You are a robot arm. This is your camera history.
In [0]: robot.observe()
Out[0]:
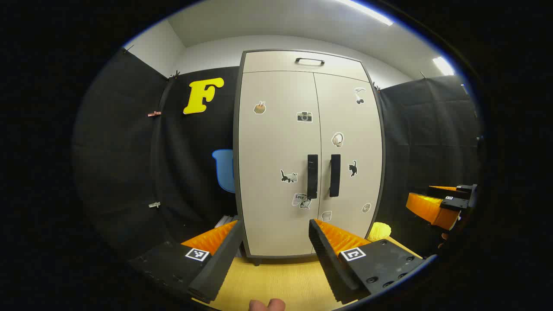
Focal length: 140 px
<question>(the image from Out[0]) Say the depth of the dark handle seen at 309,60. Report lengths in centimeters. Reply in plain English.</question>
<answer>Maybe 40.4cm.</answer>
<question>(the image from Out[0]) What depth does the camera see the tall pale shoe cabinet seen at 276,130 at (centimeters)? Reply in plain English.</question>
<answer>That's 41.2cm.</answer>
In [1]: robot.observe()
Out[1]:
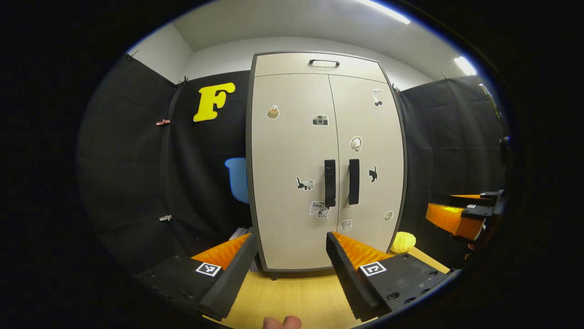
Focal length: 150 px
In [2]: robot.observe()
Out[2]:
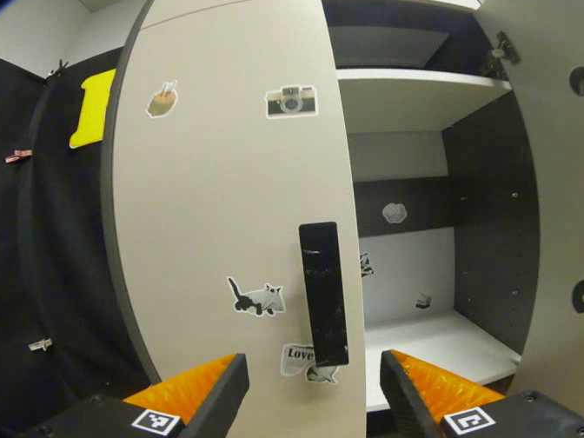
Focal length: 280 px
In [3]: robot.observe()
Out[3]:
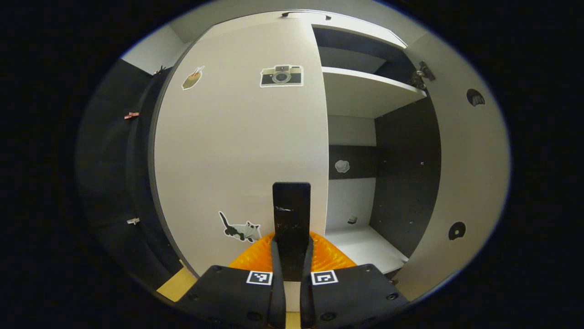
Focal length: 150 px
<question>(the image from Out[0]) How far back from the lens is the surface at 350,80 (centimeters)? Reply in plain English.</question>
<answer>The depth is 41.5cm.</answer>
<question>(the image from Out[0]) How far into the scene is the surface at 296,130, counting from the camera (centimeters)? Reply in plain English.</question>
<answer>Somewhere near 41.5cm.</answer>
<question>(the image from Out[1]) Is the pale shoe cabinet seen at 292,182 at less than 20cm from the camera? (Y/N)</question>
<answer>N</answer>
